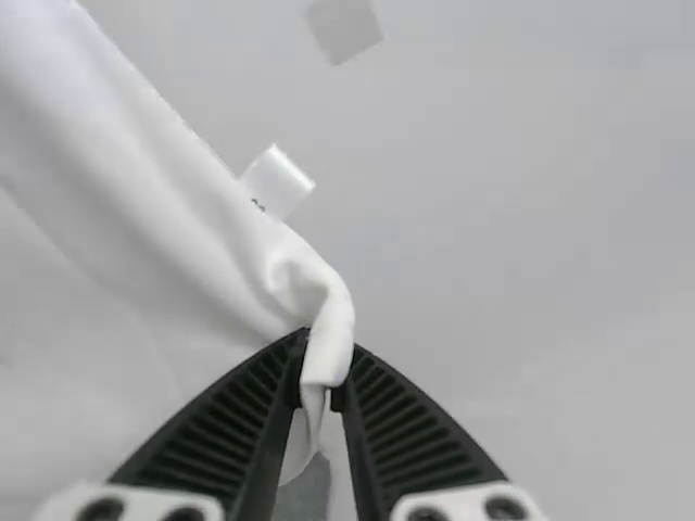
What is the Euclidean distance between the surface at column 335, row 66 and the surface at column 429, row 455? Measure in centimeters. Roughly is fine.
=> about 50cm
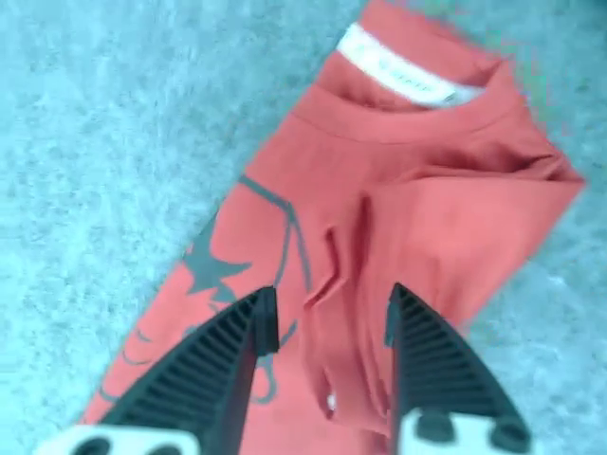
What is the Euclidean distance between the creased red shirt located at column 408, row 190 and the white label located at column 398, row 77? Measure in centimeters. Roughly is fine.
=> about 6cm
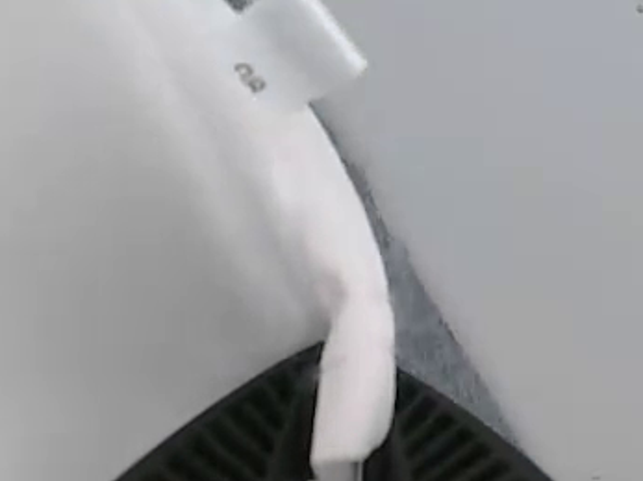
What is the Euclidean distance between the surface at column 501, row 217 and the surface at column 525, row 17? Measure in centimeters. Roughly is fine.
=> about 7cm
